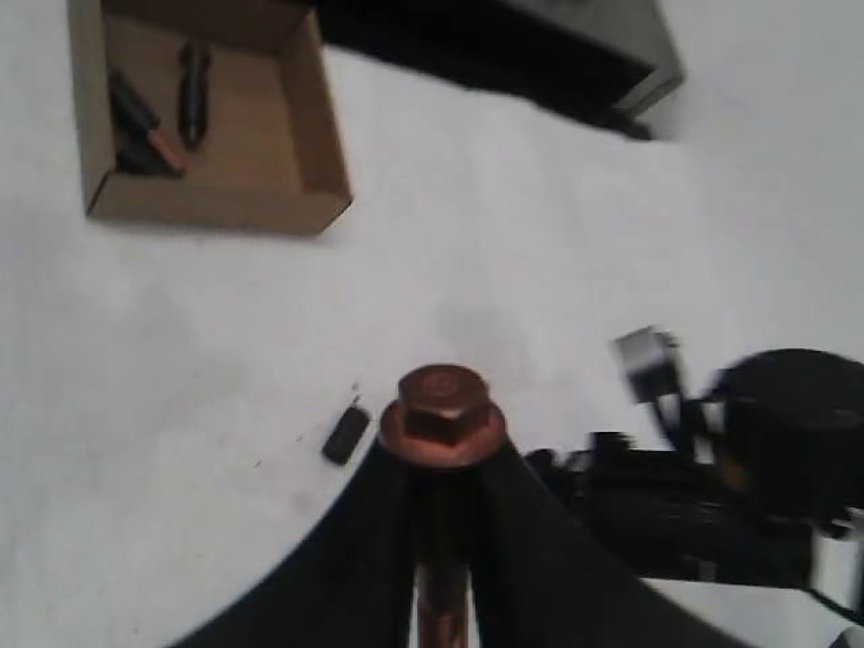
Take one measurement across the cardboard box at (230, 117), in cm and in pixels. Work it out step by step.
Physical span ≈ 15.5 cm
Edge pixels: (77, 117), (334, 117)
Apparent span = 334 − 77 = 257 px
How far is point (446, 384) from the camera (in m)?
0.104
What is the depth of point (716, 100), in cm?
85.3
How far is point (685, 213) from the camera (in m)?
0.856
